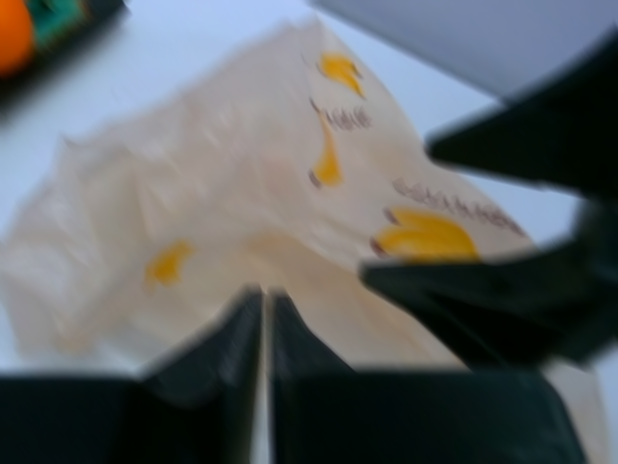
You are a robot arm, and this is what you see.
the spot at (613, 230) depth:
0.118 m
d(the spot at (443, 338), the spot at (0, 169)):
0.316 m
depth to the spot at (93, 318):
0.197 m
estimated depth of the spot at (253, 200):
0.239 m
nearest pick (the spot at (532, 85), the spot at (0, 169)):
The spot at (0, 169)
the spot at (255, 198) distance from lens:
0.239 m
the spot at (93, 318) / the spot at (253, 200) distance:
0.098 m
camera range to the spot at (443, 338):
0.195 m
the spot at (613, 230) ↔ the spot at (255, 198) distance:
0.162 m
